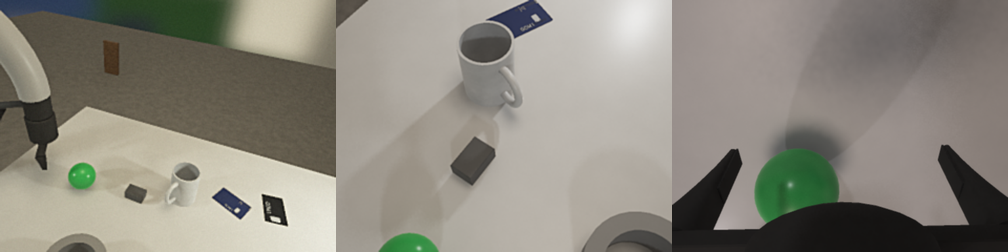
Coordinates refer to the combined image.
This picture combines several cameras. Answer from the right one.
Find the distance between the ball near <794, 183> and the camera. (Unit: cm) Use a full sentence. Answer: Measured from the camera, the ball near <794, 183> is 17.6 centimetres away.
Please tell me the depth of the surface at <914, 93> as seen from the camera. (Unit: cm) Use a full sentence. Answer: Seen from the camera, the surface at <914, 93> lies at a depth of 20.0 centimetres.
depth from camera for the surface at <672, 66>
(Unit: cm) Use a full sentence. Answer: The surface at <672, 66> has a depth from the camera of 18.2 centimetres.
Work out whether the surface at <779, 9> or the surface at <820, 101> is the more distant one. Use a full sentence. Answer: Seen from the camera, of the surface at <779, 9> and the surface at <820, 101> the further one is the surface at <820, 101>.
Guess how far the surface at <754, 139> is from the lens. (Unit: cm) Use a full sentence. Answer: Seen from the camera, the surface at <754, 139> lies at a depth of 21.8 centimetres.
Estimate the distance between the camera and the surface at <968, 100>. (Unit: cm) Use a full sentence. Answer: The z-distance from the camera to the surface at <968, 100> is 20.4 centimetres.
